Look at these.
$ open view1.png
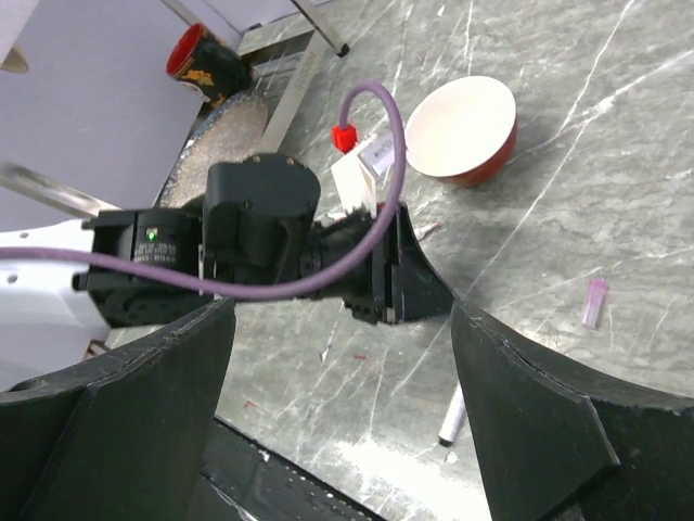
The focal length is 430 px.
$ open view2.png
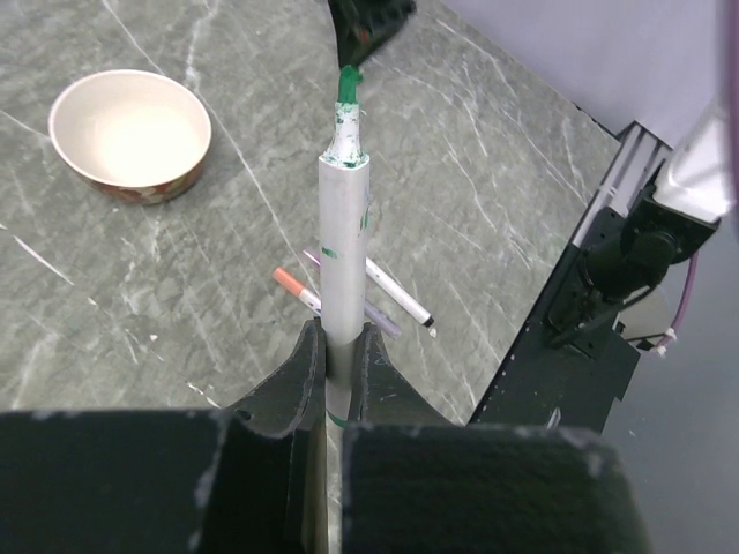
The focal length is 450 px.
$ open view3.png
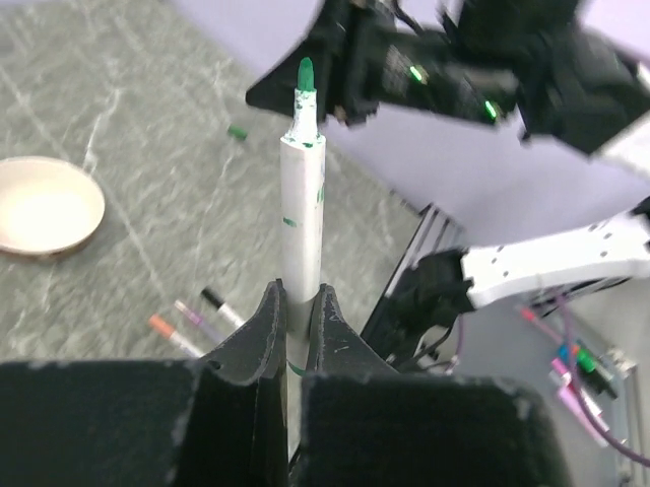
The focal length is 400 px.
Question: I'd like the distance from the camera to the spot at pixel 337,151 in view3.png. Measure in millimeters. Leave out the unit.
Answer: 770

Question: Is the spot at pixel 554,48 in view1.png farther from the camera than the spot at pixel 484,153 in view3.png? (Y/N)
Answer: N.

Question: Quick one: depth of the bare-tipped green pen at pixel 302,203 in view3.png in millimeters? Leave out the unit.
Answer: 110

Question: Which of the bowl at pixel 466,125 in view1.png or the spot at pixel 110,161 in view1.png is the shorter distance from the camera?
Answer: bowl at pixel 466,125 in view1.png

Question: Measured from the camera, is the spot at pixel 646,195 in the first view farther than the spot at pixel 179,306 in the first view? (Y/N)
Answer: Y.

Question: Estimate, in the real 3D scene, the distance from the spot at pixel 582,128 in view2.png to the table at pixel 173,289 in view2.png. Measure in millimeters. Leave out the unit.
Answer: 564

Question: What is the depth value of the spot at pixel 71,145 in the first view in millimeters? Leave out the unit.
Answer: 729

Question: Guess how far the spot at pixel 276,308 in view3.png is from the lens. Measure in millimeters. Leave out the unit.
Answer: 113

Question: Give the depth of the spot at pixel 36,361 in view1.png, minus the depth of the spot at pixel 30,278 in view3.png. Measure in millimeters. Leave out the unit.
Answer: 323

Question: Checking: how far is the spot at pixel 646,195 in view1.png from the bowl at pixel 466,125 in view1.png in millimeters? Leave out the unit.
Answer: 186

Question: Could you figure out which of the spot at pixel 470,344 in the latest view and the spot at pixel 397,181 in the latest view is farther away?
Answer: spot at pixel 397,181 in the latest view

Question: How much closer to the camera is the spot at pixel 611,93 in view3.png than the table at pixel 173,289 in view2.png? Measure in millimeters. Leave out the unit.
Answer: 123

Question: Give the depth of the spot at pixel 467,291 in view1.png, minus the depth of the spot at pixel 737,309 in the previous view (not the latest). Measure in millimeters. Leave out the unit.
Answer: -144

